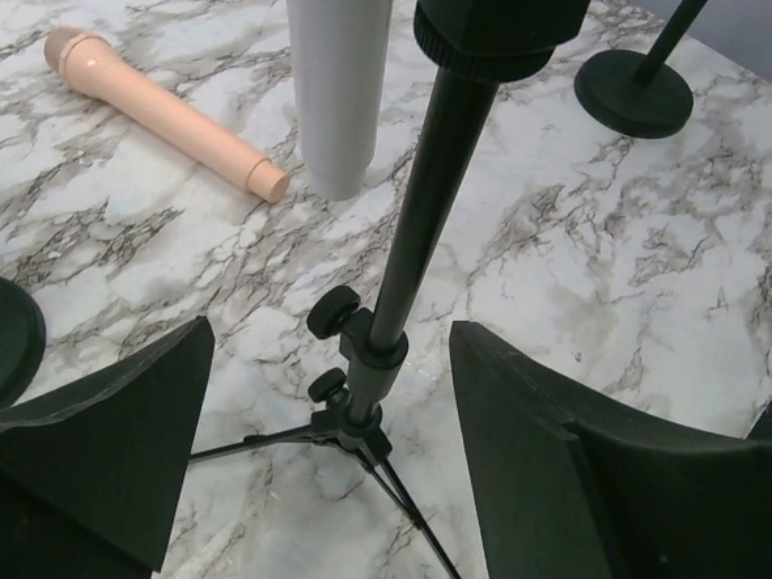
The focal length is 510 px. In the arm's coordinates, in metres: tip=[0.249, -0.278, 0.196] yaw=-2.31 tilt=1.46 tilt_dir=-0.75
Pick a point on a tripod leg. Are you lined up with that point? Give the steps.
Tripod leg: at (296, 435)
Where the gripper would land if lowered straight down: (320, 470)
Error right in the picture ≈ -0.014 m
Error up in the picture ≈ 0.013 m
Picture right, in the arm's axes = (cos(yaw), sin(yaw)) = (cos(-2.31), sin(-2.31)) = (-0.674, -0.739)
Picture up, in the arm's axes = (-sin(yaw), cos(yaw)) = (0.739, -0.674)
Move = error right × picture right + error up × picture up = -0.014 × (-0.674, -0.739) + 0.013 × (0.739, -0.674) = (0.019, 0.002) m
Goal = tip + move = (0.249, -0.278) + (0.019, 0.002) = (0.268, -0.276) m
Length of the move = √(0.019² + 0.002²) = 0.019 m
Lined up (within 0.02 m)? 0.019 < 0.02, so yes
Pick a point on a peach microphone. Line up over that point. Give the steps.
Peach microphone: at (79, 54)
Where the gripper would land if lowered straight down: (320, 470)
Error right in the picture ≈ -0.201 m
Error up in the picture ≈ 0.295 m
Picture right, in the arm's axes = (cos(yaw), sin(yaw)) = (cos(-2.31), sin(-2.31)) = (-0.674, -0.739)
Picture up, in the arm's axes = (-sin(yaw), cos(yaw)) = (0.739, -0.674)
Move = error right × picture right + error up × picture up = -0.201 × (-0.674, -0.739) + 0.295 × (0.739, -0.674) = (0.353, -0.050) m
Goal = tip + move = (0.249, -0.278) + (0.353, -0.050) = (0.602, -0.328) m
Length of the move = √(0.353² + (-0.050)²) = 0.357 m
Lined up to begin with (within 0.02 m)? 0.357 ≥ 0.02, so no
